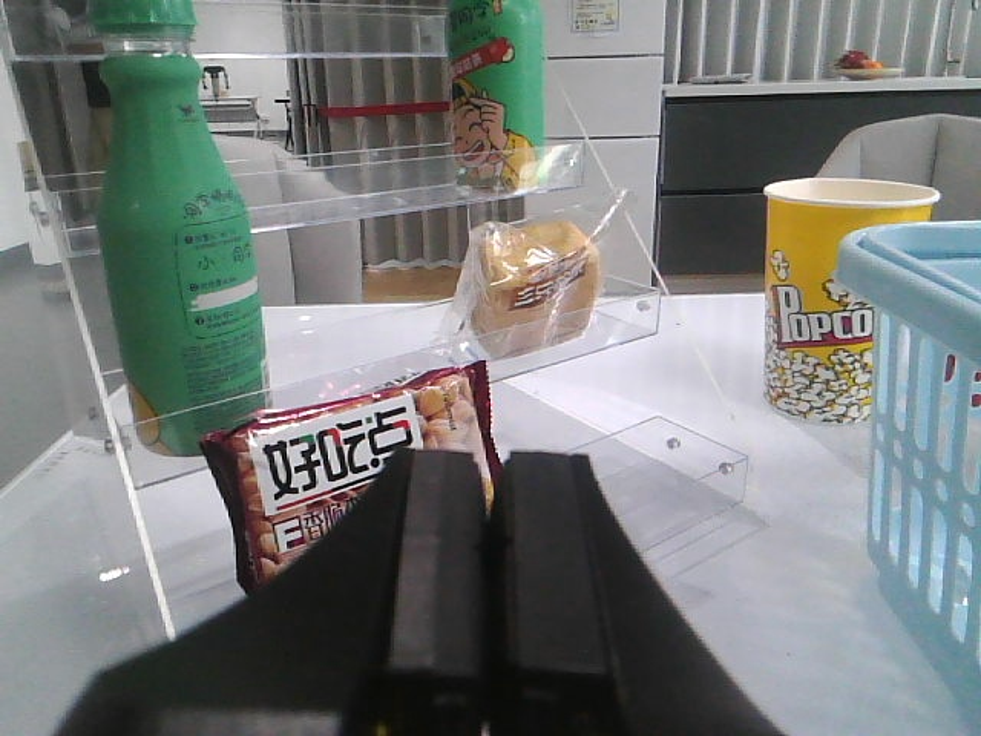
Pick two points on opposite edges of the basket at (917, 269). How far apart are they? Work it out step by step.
Physical size ≈ 20.1 cm
Edges: (908, 224), (908, 626)
Size in the image = 626 − 224 = 402 px
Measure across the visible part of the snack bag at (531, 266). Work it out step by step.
Physical size ≈ 8.6 cm
Edges: (469, 248), (601, 287)
Size in the image = √((601 − 469)² + (287 − 248)²) = 138 px
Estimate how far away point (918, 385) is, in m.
0.336
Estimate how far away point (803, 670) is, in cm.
35.3
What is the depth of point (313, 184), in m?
0.427
